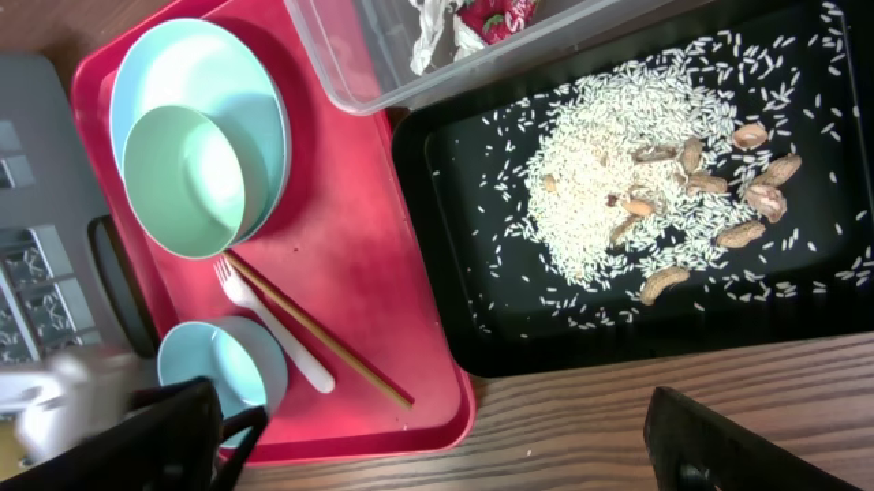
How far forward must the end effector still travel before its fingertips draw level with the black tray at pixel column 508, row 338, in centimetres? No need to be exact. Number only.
20

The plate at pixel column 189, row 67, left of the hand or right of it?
left

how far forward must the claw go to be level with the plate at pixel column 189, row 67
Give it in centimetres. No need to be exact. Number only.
32

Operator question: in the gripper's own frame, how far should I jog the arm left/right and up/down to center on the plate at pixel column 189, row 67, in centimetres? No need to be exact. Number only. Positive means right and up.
-21, 5

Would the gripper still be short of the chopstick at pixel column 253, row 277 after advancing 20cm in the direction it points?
yes

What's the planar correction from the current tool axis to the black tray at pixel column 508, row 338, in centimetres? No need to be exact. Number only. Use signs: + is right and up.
6, -13

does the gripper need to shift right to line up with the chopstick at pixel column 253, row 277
no

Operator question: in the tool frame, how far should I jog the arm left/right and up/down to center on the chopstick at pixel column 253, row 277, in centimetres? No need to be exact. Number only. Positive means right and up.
-16, -12

